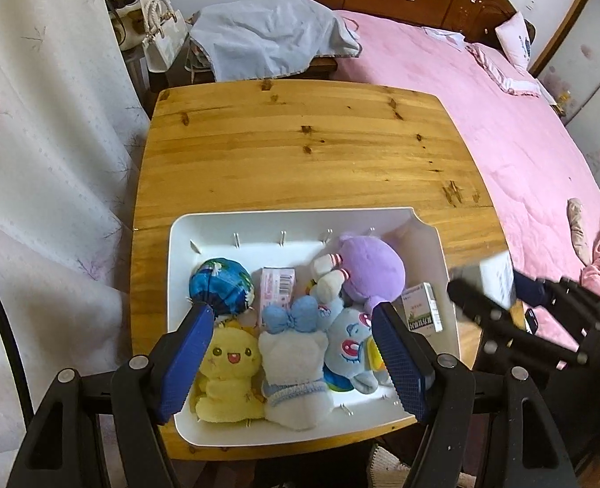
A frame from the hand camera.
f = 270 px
the point at (318,250) camera range: 34 cm
the point at (278,188) observed depth: 37 cm
estimated depth of the point at (281,122): 41 cm
